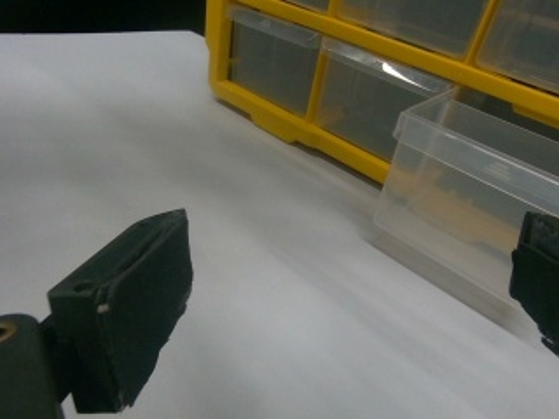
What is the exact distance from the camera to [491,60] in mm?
242

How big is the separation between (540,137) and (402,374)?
16.5 cm

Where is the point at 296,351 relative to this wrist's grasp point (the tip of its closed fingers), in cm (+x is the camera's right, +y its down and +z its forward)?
(-1.0, 6.6, 8.0)

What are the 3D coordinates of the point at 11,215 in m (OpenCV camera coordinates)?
(-0.161, 0.004, 0.243)

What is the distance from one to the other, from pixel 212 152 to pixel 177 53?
0.938 ft

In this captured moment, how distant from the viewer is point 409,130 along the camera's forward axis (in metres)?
0.198

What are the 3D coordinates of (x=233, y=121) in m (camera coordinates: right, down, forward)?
(-0.047, -0.092, 0.401)

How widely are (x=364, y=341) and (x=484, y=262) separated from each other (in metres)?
0.082

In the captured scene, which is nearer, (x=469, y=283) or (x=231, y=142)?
(x=469, y=283)

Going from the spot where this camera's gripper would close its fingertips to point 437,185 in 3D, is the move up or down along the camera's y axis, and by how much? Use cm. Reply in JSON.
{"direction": "up", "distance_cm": 2.0}

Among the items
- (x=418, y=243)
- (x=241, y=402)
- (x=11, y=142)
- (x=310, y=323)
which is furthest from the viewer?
(x=11, y=142)

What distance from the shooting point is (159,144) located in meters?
0.340

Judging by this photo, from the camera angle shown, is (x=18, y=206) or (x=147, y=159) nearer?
(x=18, y=206)

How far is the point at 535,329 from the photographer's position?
0.223 m

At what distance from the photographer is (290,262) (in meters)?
0.243

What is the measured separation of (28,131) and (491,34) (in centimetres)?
35.7

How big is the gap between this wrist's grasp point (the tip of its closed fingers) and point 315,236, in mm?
158

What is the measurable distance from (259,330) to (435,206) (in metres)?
0.121

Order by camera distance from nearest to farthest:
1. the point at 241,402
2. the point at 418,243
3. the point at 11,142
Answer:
the point at 241,402, the point at 418,243, the point at 11,142

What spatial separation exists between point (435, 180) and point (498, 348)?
0.104 m

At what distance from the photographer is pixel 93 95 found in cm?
40.1

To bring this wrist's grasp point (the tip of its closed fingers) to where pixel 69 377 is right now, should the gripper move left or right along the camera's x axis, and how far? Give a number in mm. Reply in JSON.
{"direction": "left", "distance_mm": 54}

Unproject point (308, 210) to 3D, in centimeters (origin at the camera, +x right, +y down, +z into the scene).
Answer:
(2.3, 0.1, 29.2)

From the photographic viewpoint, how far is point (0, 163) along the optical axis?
11.18 inches

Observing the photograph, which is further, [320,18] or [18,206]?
[320,18]

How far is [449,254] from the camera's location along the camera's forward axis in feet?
0.726

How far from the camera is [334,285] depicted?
0.232m
